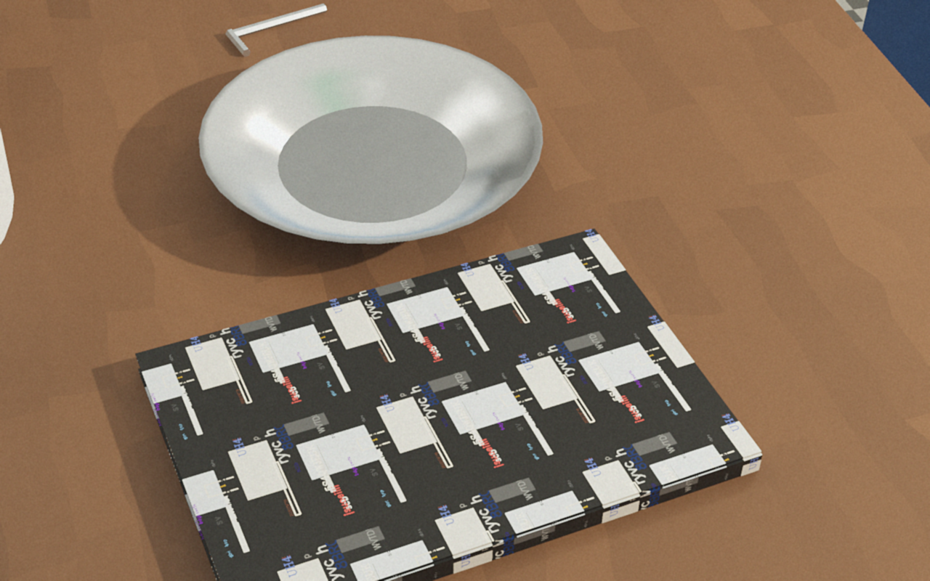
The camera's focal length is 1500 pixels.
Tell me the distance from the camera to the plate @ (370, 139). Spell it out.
seventy-one centimetres
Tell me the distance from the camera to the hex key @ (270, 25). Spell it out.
seventy-eight centimetres
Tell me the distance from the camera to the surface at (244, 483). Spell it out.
fifty-five centimetres
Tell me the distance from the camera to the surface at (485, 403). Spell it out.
fifty-eight centimetres
